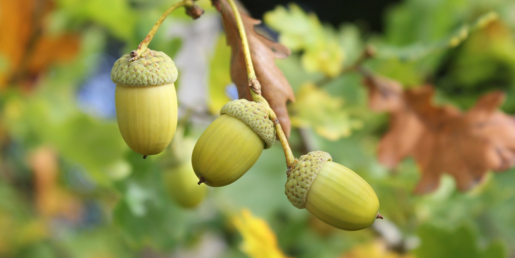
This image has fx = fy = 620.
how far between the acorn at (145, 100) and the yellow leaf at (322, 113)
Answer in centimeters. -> approximately 11.7 centimeters
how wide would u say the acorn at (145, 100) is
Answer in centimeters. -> approximately 1.7 centimeters
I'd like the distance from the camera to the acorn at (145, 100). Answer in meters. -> approximately 0.170 meters
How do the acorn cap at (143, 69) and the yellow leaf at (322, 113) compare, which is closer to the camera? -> the acorn cap
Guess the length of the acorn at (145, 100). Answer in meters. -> approximately 0.028 meters
